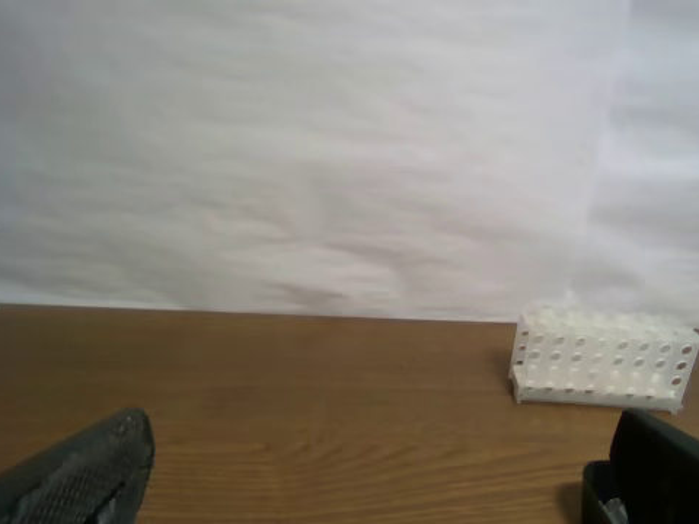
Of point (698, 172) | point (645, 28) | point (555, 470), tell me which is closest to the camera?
point (555, 470)

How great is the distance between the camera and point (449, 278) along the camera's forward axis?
2.173ft

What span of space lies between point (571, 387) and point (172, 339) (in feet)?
1.59

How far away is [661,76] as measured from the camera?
54.6cm

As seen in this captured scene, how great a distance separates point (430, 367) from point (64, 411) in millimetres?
391

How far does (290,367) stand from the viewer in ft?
1.85

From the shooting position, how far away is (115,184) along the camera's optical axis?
2.066ft

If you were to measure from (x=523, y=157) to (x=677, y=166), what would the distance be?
206 mm

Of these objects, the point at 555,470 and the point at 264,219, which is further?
the point at 264,219

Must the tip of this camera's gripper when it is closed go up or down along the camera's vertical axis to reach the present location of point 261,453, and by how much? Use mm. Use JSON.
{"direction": "down", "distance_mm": 138}

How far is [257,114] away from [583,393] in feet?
1.64

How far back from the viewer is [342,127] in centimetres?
58.6

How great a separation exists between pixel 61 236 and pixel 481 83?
58.7cm

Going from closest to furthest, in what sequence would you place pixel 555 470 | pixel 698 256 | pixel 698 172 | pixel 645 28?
pixel 555 470
pixel 645 28
pixel 698 172
pixel 698 256

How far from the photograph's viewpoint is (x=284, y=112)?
583mm

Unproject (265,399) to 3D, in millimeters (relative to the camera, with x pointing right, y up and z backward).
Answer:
(-88, -146, -506)

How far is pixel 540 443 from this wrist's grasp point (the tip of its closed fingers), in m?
0.42

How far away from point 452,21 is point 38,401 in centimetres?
60.7

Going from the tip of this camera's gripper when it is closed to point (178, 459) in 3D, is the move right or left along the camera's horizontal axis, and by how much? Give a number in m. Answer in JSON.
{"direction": "left", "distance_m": 0.158}

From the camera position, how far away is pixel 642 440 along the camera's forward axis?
0.08 metres

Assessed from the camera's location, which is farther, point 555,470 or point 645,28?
point 645,28

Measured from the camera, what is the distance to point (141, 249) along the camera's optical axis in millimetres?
664

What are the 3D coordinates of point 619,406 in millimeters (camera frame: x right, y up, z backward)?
(299, -161, -500)

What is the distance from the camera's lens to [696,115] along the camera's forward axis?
0.56m

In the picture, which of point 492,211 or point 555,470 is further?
point 492,211

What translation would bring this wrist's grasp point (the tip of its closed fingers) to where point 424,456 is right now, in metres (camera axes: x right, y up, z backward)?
(0.063, -0.144, -0.334)

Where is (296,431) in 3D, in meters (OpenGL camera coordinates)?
(-0.051, -0.164, -0.459)
